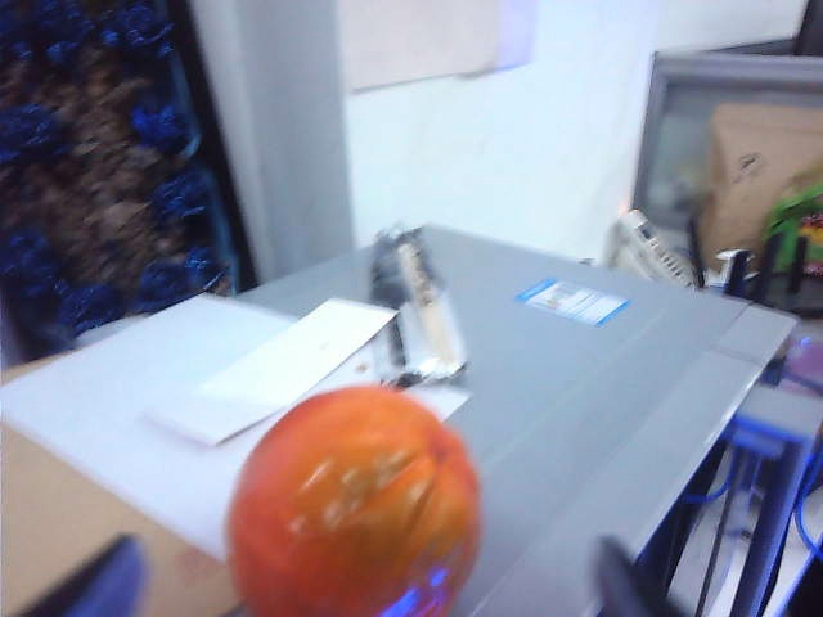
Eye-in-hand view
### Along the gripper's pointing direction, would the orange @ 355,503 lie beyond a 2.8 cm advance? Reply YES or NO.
YES.

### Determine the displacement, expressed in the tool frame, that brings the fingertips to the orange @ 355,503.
0.8 cm to the left; 3.3 cm down; 3.9 cm forward.

